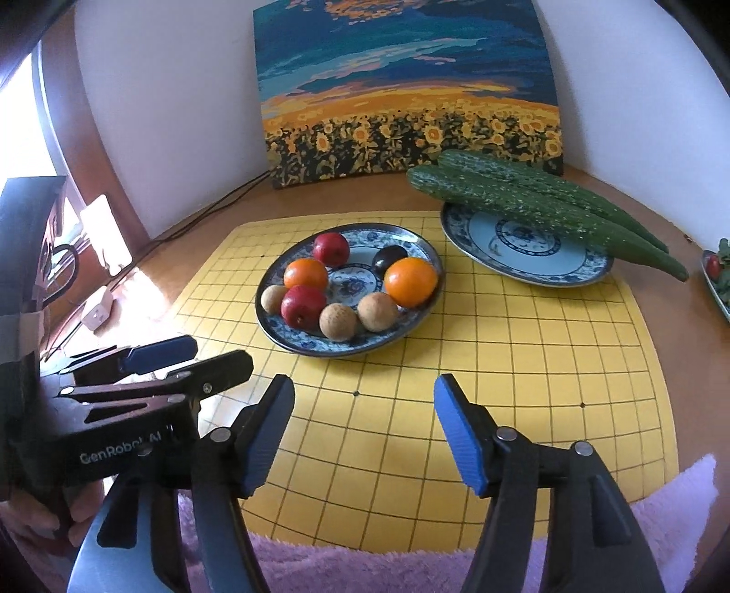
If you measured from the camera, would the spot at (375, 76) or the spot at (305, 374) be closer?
The spot at (305, 374).
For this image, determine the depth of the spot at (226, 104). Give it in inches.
14.8 in.
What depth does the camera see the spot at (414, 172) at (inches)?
10.1 in.
